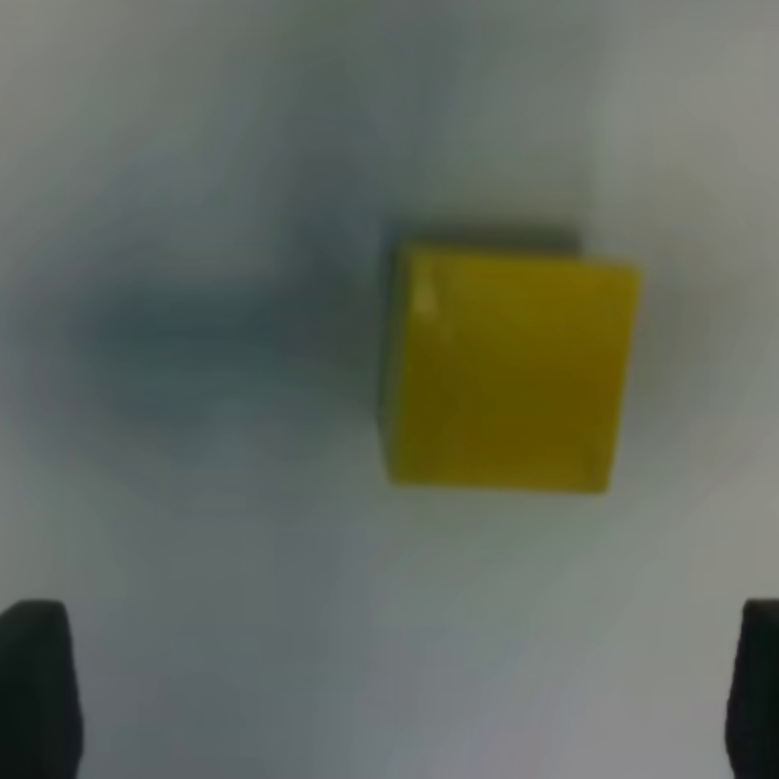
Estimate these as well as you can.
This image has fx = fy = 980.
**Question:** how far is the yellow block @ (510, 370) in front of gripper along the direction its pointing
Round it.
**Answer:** 6 centimeters

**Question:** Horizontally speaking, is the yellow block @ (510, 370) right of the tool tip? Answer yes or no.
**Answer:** Yes

